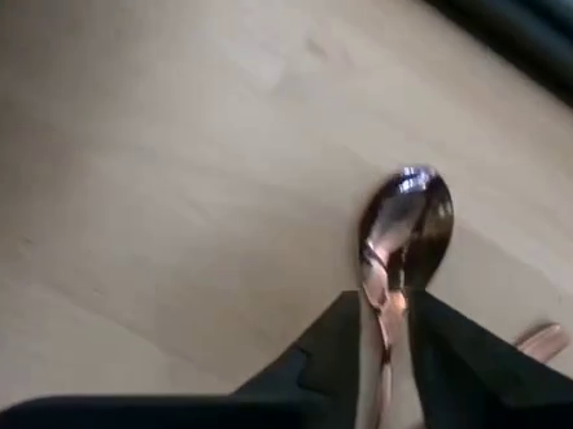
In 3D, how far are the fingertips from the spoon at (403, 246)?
4.4 centimeters
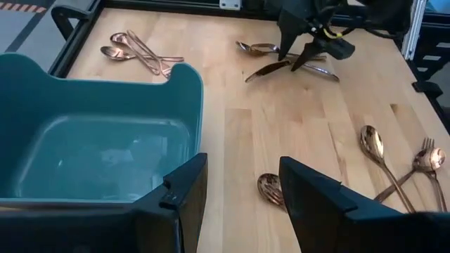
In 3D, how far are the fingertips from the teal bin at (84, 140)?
34.1 centimeters
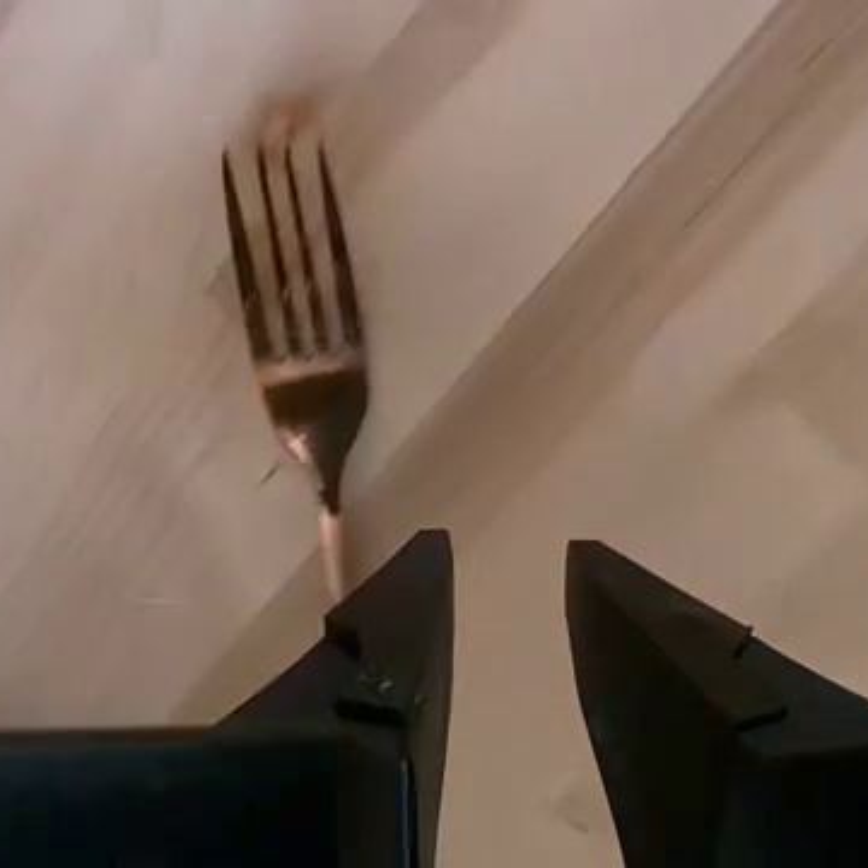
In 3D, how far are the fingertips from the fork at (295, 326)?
7.3 centimeters
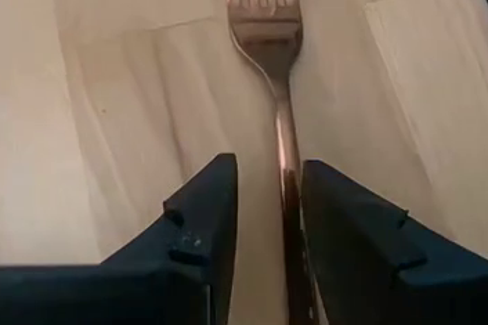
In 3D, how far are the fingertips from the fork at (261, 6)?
5.6 centimeters
